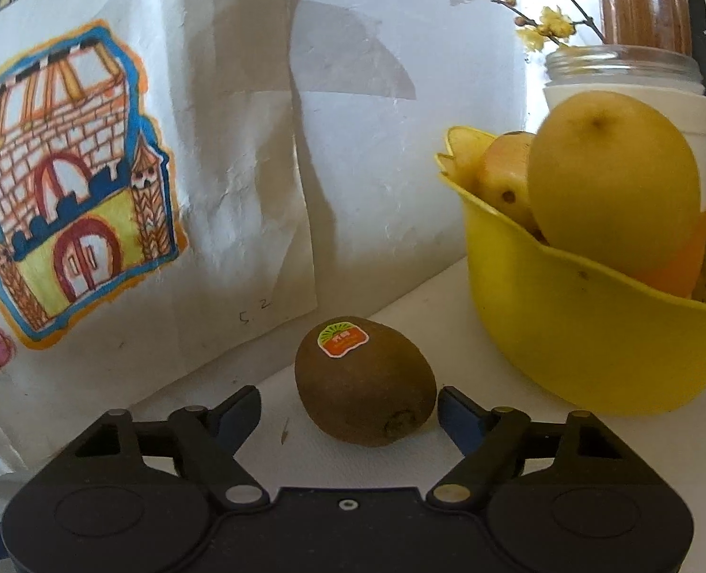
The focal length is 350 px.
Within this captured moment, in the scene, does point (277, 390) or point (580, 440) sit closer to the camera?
point (580, 440)

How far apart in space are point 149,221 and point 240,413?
0.247 ft

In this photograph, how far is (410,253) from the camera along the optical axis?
8.55 inches

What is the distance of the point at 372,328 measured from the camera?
0.15 meters

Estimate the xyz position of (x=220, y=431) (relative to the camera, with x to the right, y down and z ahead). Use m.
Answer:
(-0.038, 0.041, 0.090)

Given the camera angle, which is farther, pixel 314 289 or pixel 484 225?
pixel 314 289

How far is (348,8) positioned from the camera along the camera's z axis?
12.8cm

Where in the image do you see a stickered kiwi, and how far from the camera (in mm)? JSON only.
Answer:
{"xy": [366, 381], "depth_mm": 127}

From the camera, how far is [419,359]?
0.462 ft

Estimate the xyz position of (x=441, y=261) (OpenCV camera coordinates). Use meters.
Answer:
(0.061, -0.018, 0.240)

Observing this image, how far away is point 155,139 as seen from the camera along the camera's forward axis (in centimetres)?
10.2

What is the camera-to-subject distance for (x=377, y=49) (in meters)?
0.15

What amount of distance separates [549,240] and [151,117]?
134 mm

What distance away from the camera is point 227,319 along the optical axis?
5.97 inches

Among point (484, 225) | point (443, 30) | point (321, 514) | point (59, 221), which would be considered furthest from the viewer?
point (443, 30)

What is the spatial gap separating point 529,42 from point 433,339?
18.7cm

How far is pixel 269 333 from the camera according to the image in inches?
6.85

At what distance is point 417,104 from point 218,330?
0.16m

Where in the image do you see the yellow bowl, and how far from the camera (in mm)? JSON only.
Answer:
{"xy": [582, 340], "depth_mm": 106}
